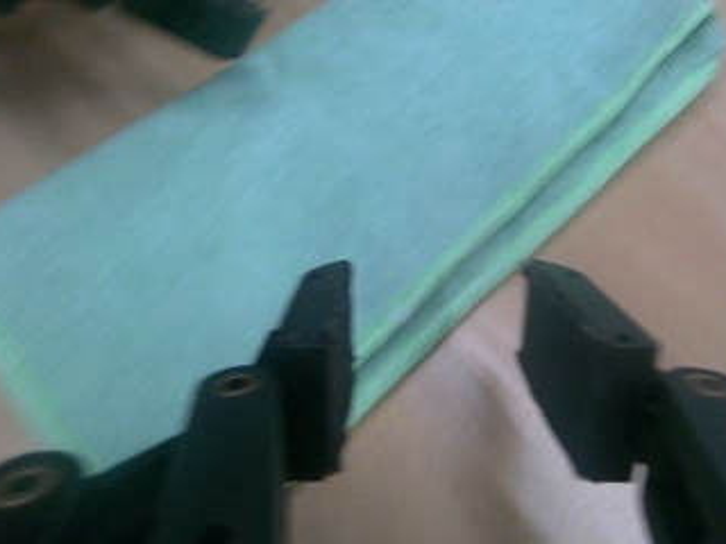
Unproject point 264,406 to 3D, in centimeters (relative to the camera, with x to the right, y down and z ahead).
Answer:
(-1.3, 1.8, 6.5)

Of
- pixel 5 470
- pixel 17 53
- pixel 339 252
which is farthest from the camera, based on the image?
pixel 17 53

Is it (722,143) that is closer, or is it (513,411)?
(513,411)

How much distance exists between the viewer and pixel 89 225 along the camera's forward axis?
171 mm

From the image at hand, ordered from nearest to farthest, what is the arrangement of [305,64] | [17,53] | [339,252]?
[339,252], [305,64], [17,53]

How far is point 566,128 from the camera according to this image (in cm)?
16.7

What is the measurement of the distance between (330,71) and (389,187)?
61 mm

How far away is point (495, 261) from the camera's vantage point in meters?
0.148

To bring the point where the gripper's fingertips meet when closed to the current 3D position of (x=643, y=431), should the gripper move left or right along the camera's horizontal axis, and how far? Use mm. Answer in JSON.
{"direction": "right", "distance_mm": 25}

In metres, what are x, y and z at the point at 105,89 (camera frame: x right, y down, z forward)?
(-0.101, -0.072, 0.201)

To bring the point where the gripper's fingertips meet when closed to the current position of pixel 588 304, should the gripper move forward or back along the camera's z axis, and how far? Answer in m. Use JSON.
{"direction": "back", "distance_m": 0.032}

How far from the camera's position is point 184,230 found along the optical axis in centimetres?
16.6

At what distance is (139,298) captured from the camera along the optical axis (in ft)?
0.512

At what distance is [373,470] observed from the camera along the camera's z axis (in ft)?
0.413

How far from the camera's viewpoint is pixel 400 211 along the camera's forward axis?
16.0 cm

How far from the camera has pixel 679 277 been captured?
139 millimetres

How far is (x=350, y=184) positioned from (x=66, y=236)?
96mm

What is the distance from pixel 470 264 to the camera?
14.9 cm

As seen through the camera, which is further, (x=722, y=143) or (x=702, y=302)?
(x=722, y=143)

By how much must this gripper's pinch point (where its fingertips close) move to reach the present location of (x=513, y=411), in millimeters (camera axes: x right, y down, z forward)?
(23, 30, 16)

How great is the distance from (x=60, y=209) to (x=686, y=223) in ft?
0.677

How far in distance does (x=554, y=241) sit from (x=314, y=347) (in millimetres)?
103

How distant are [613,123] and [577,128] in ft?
0.043

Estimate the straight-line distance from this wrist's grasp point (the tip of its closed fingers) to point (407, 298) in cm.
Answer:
3.3

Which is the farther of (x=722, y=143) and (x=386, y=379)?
(x=722, y=143)

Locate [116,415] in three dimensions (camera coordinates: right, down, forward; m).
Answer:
(-0.067, 0.040, 0.140)

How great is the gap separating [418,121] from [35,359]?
14.3cm
